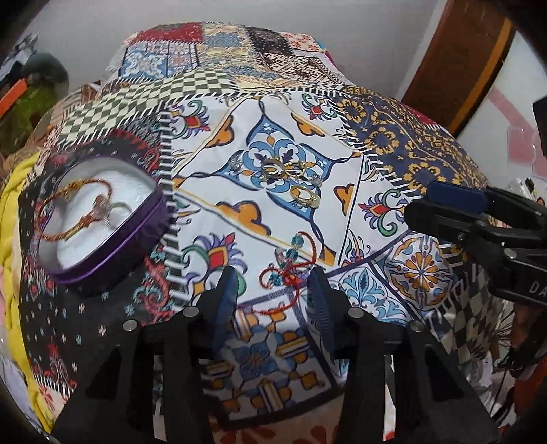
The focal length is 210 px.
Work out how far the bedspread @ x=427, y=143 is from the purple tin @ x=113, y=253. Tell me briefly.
Looks like 30.8 centimetres.
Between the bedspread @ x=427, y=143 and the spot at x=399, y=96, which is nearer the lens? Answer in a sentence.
It's the bedspread @ x=427, y=143.
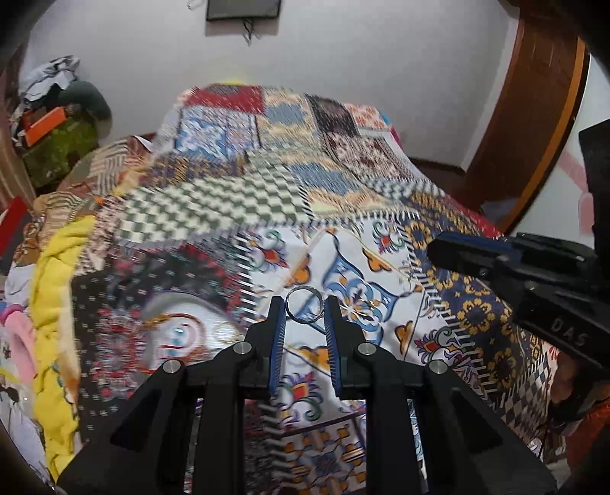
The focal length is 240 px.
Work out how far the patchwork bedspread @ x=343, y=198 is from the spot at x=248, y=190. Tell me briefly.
Looks like 13.0 centimetres.
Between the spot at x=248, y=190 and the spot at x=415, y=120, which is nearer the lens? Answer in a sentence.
It's the spot at x=248, y=190.
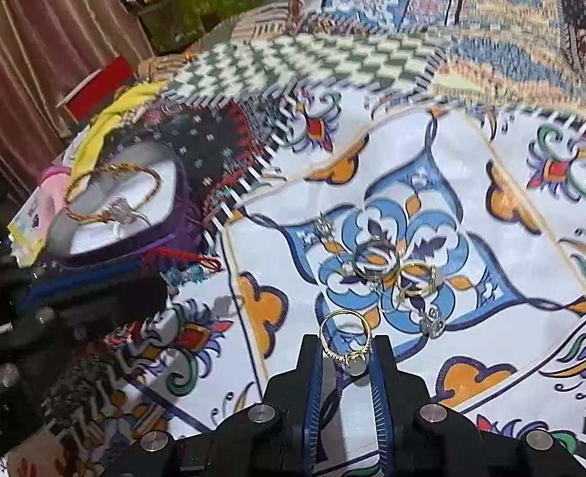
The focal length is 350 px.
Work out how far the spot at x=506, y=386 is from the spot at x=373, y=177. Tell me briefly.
Looks like 11.7 centimetres.
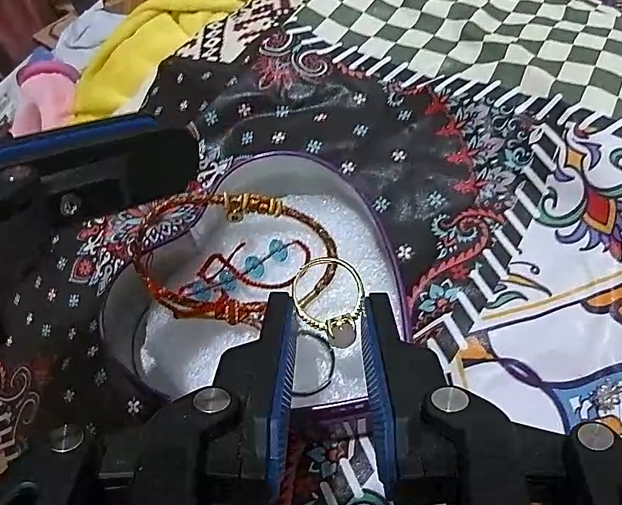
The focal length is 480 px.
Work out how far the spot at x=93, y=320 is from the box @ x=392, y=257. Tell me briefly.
Looks like 13.5 centimetres.
